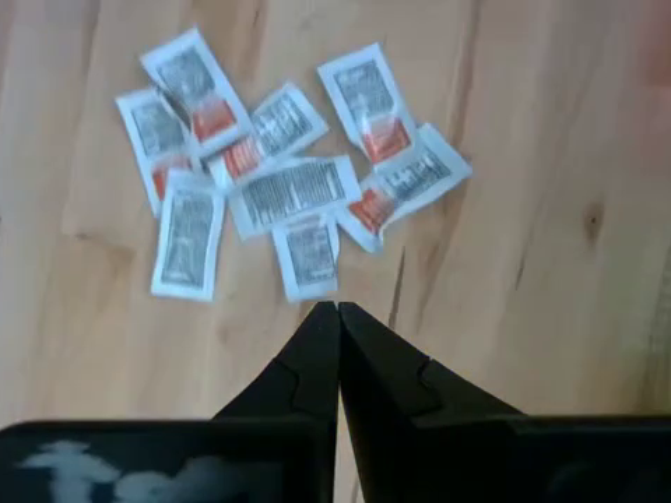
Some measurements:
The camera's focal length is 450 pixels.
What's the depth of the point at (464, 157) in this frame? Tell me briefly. I'd estimate 22.3 cm.
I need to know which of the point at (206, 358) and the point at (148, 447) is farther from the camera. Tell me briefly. The point at (206, 358).
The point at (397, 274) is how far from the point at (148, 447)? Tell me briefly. Around 19.6 cm, point to point.
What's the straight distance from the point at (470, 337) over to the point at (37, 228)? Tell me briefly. Roughly 22.8 cm in a straight line.
